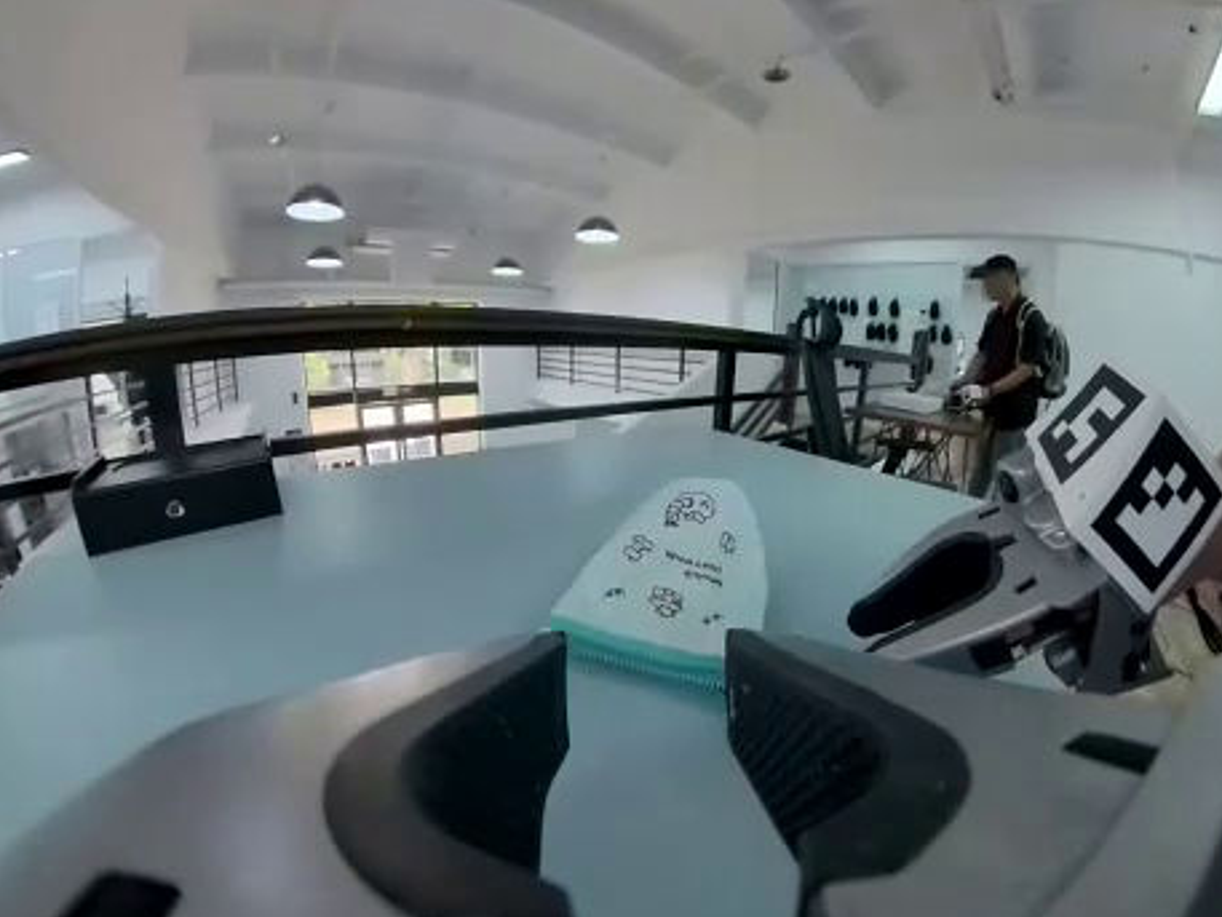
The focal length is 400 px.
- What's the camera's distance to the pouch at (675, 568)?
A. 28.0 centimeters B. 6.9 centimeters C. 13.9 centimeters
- A.
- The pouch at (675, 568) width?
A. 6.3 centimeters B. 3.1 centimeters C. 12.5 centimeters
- C.
